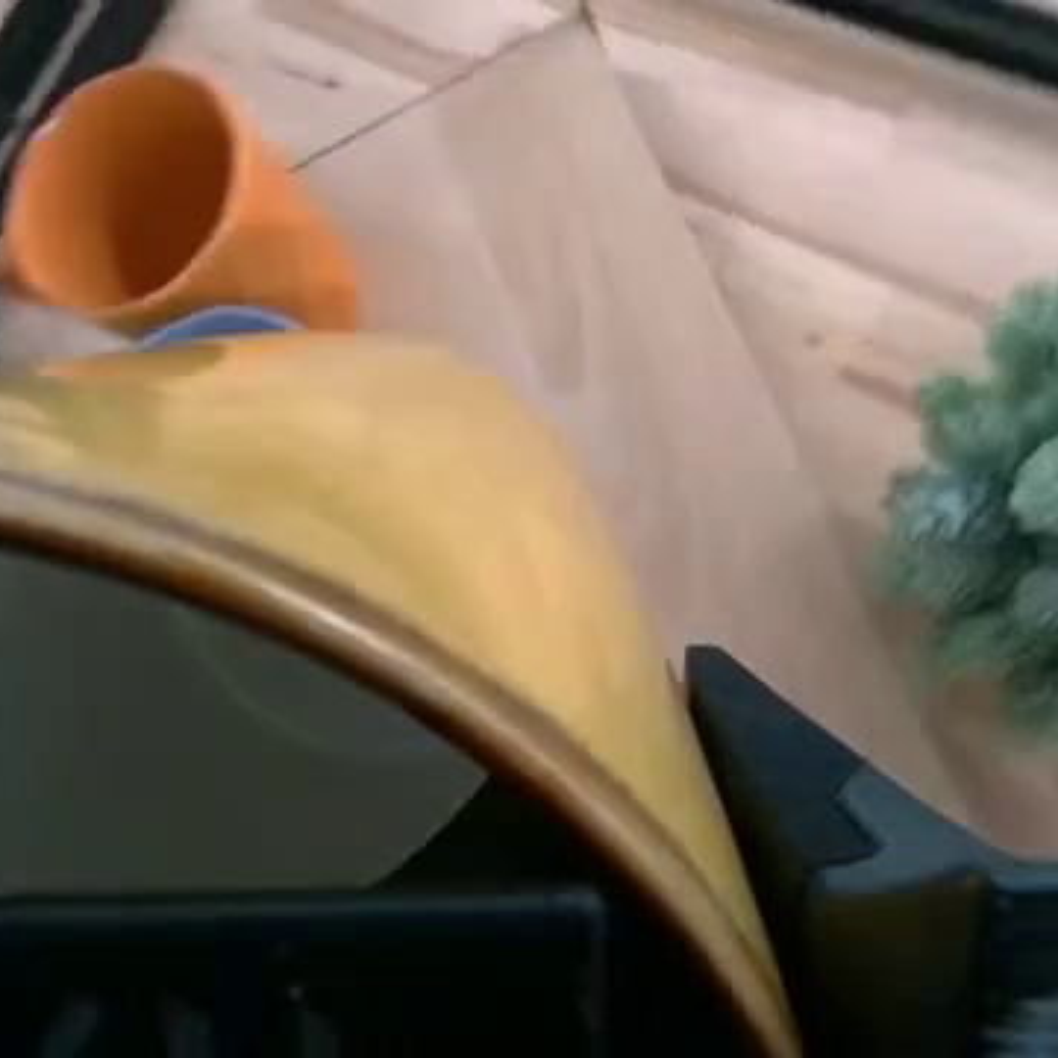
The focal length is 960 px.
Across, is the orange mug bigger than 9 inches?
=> No
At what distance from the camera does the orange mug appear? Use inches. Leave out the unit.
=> 13.9
